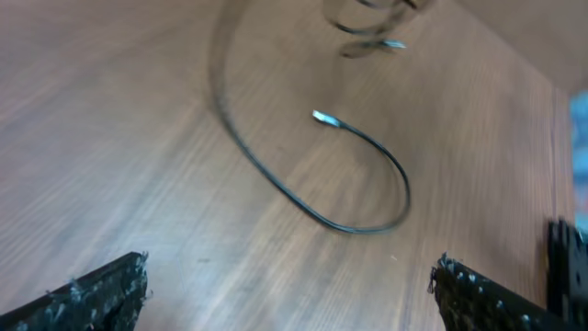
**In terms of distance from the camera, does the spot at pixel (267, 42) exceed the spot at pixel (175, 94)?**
yes

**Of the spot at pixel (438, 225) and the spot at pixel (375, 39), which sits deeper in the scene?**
the spot at pixel (375, 39)

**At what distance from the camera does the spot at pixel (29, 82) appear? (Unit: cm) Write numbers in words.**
twenty-five centimetres

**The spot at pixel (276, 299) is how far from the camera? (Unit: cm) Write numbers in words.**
twenty-six centimetres

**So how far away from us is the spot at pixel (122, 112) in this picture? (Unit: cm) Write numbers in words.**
twenty-seven centimetres

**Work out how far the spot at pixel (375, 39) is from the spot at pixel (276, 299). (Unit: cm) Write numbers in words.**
forty-one centimetres

